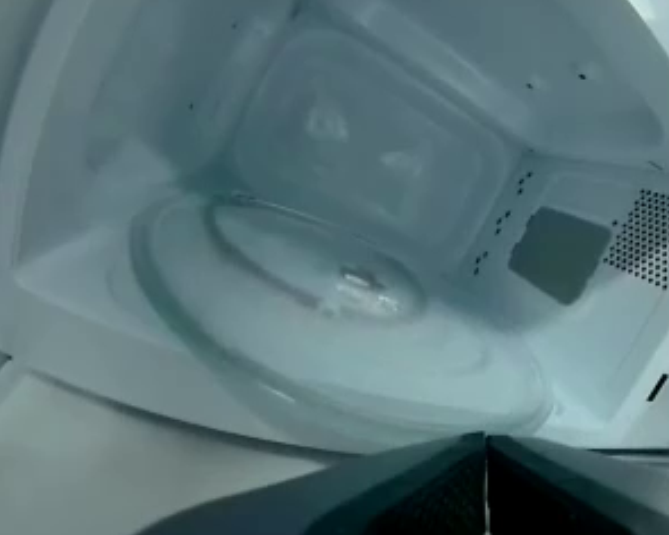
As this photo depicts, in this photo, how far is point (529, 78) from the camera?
0.212 meters

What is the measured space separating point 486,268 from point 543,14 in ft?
0.825

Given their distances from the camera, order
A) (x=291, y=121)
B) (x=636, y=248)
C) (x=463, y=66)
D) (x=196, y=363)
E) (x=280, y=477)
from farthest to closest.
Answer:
(x=291, y=121) > (x=463, y=66) > (x=636, y=248) > (x=280, y=477) > (x=196, y=363)

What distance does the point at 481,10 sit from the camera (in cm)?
16.9

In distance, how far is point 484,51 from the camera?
219 millimetres

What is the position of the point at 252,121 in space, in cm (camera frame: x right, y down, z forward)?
(-8.3, -13.5, 33.2)

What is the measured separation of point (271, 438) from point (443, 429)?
63 mm

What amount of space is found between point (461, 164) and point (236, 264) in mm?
272

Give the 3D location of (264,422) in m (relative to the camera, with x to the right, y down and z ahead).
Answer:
(-0.025, 0.049, 0.112)

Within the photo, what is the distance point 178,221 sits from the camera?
0.213m

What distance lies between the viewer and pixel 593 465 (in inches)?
2.48

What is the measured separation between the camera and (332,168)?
0.358 meters

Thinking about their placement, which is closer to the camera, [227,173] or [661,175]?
[661,175]

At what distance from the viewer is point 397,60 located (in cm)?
30.0

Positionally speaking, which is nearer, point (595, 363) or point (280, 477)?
point (280, 477)

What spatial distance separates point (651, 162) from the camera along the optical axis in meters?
0.155

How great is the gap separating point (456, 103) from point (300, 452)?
33.1 cm
